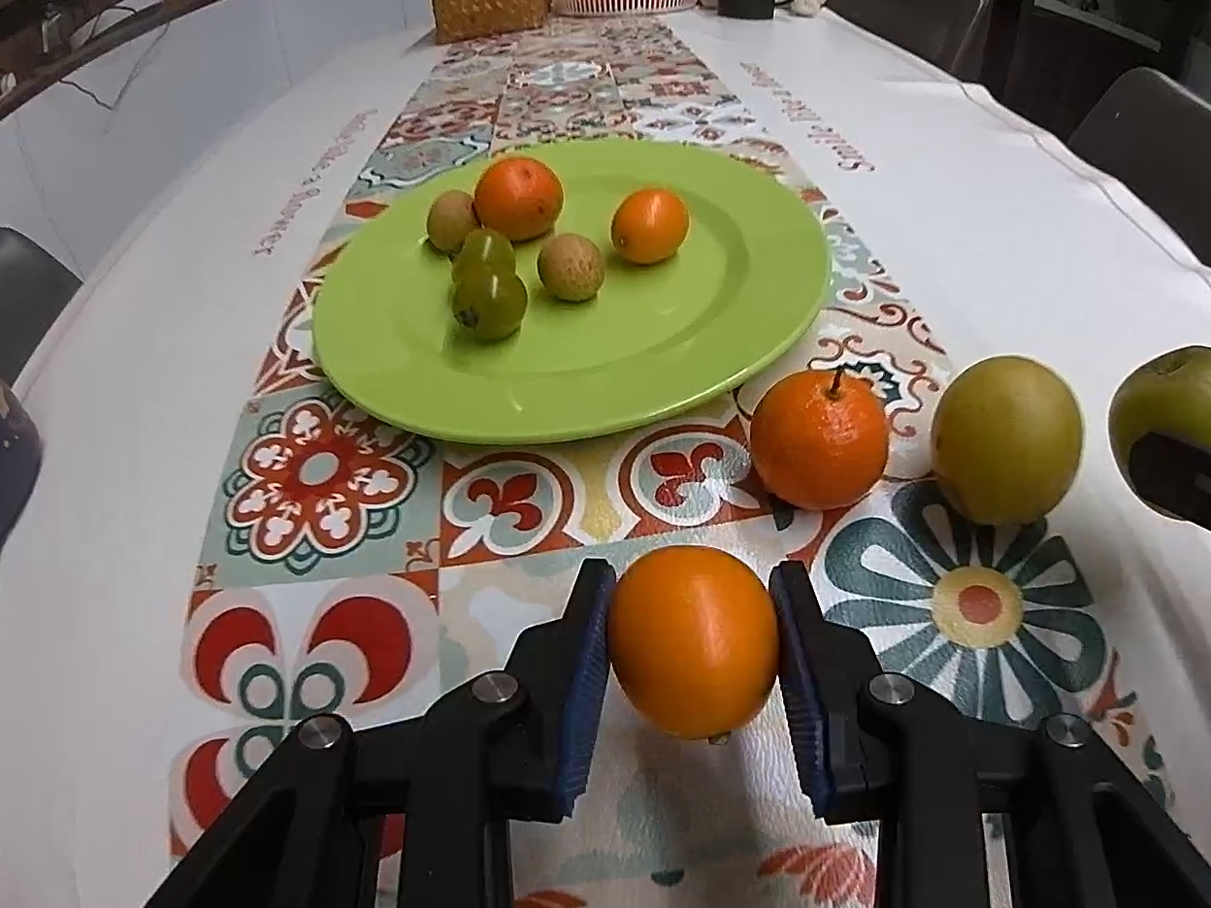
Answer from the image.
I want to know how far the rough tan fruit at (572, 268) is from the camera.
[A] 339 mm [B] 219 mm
[B] 219 mm
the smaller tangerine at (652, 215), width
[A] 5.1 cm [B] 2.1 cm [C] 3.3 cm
[C] 3.3 cm
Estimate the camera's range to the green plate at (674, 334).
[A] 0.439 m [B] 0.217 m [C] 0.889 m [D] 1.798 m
[B] 0.217 m
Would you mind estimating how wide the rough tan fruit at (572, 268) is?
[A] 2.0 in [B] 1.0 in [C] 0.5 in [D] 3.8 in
[B] 1.0 in
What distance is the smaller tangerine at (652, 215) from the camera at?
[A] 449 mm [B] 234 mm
[B] 234 mm
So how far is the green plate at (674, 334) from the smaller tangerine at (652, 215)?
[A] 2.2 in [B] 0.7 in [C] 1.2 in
[A] 2.2 in
